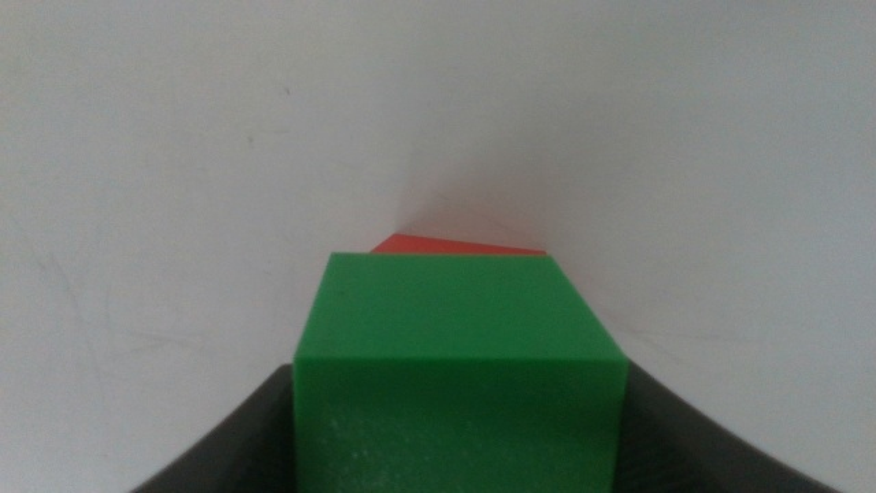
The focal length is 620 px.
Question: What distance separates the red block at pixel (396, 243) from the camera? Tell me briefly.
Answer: Roughly 0.196 metres.

